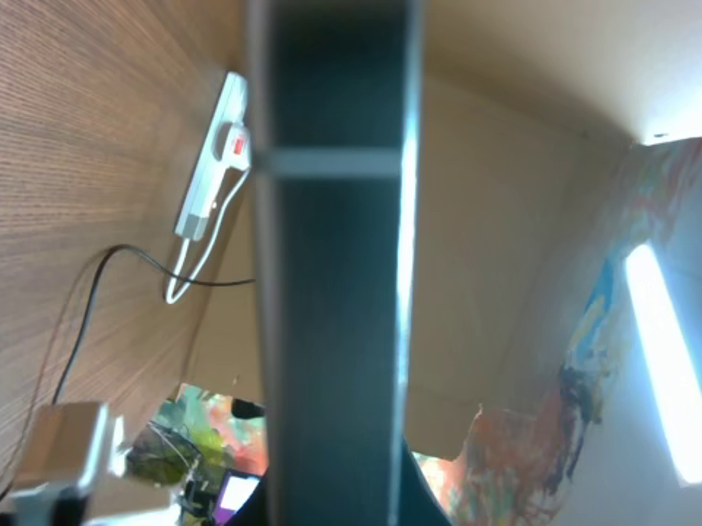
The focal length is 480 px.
how far away is the spot at pixel [151, 376] from the spot at pixel [511, 91]
[A] 1701 millimetres
[B] 2468 millimetres
[C] 1172 millimetres
[D] 808 millimetres
D
Camera-to-spot at pixel [151, 376] range?
[A] 381 millimetres
[B] 1306 millimetres
[C] 2417 millimetres
[D] 705 millimetres
D
Tell me how far into the scene the spot at pixel [616, 303] sits, measured from the camera.
[A] 1377 millimetres
[B] 736 millimetres
[C] 2575 millimetres
[D] 4816 millimetres
C
For this image, determine the depth of the spot at pixel [247, 298].
[A] 992 millimetres
[B] 1739 millimetres
A
From where the camera is, is the spot at pixel [511, 91] the more distant one compared to the spot at pixel [556, 430]?
[A] Yes
[B] No
B
